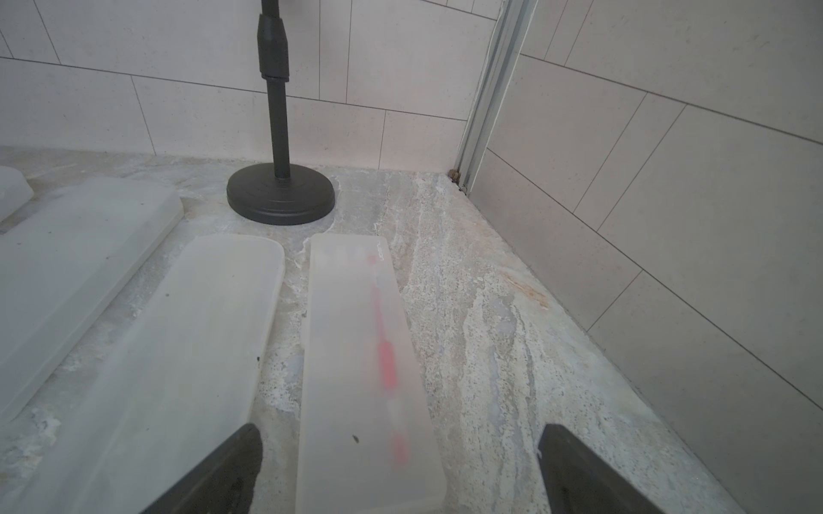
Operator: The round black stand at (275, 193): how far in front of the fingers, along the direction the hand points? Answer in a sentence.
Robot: Along the tool axis, the round black stand at (275, 193) sits beyond the tool tip by 0.248 m.
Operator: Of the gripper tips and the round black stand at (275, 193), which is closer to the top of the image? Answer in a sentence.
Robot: The round black stand at (275, 193) is nearer the top of the image than the gripper tips.
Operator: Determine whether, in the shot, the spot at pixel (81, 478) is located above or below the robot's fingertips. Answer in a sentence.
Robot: The spot at pixel (81, 478) appears below the robot's fingertips in the shot.
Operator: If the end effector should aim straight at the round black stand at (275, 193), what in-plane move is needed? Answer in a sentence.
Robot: Centering the claw on the round black stand at (275, 193) means moving it 0.138 m left and 0.016 m up.
